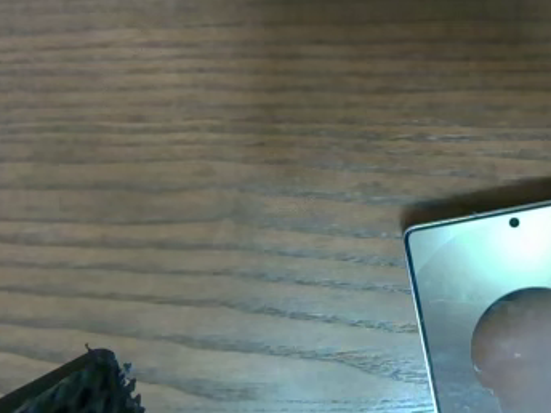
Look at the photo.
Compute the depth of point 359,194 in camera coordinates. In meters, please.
0.184 meters

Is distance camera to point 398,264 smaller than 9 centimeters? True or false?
False

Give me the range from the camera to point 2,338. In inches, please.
8.7 inches

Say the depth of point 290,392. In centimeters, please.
19.8 centimeters

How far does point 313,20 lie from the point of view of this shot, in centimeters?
18.1 centimeters

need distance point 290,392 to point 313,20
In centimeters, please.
13.6 centimeters

